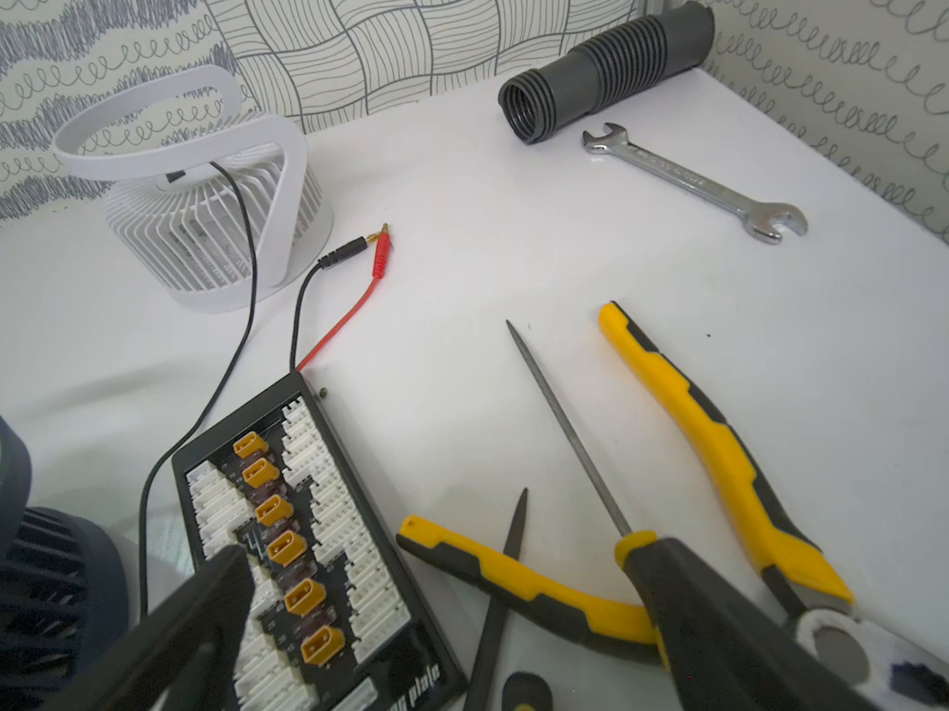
Where does the power strip sit, left or right, with respect to the gripper?
Answer: left
Estimate how much forward motion is left before the fingertips come level with the power strip. I need it in meters.
Answer: 0.024
To get the power strip straight ahead of the gripper, up or down in its camera view?
Answer: down
